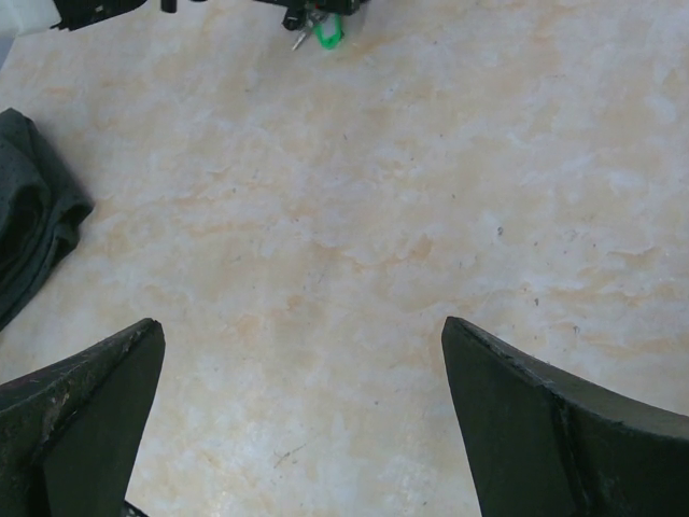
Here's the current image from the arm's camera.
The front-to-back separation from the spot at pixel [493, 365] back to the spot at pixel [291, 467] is 239 mm.
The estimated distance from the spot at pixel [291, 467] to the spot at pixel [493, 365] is 284 mm.
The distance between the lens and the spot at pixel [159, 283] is 439 mm.
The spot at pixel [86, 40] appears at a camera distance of 591 mm.
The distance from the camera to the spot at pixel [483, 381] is 116 mm.
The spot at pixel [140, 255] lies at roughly 457 mm from the camera.
